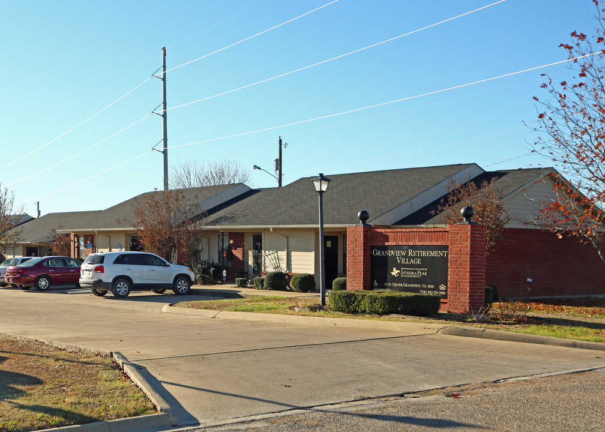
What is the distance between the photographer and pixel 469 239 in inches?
549

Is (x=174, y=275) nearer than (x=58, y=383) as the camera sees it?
No

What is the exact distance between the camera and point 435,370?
8664mm

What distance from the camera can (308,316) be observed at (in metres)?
14.2

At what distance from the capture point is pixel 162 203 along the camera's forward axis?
2900cm

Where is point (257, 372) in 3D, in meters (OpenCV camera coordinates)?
(-0.64, 2.24, 8.50)

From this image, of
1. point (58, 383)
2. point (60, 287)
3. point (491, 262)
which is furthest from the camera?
point (60, 287)

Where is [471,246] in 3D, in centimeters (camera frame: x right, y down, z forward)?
(397, 71, 1391)

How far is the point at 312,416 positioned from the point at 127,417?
1.94 m

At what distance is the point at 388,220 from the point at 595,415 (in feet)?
53.2

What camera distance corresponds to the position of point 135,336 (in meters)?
11.9

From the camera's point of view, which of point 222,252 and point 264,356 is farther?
point 222,252

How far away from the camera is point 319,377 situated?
8234 mm

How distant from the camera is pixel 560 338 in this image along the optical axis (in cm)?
1096

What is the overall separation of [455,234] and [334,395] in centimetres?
792

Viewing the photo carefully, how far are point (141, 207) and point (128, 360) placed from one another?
2318 centimetres

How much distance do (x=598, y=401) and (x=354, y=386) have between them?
292cm

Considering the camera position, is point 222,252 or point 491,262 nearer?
point 491,262

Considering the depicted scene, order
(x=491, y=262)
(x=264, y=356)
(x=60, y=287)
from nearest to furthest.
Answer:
1. (x=264, y=356)
2. (x=491, y=262)
3. (x=60, y=287)

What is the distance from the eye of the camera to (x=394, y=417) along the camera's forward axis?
638 centimetres

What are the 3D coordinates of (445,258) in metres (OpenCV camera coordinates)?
(3.52, 1.05, 14.63)

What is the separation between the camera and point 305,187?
101 feet

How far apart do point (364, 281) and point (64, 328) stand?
769cm
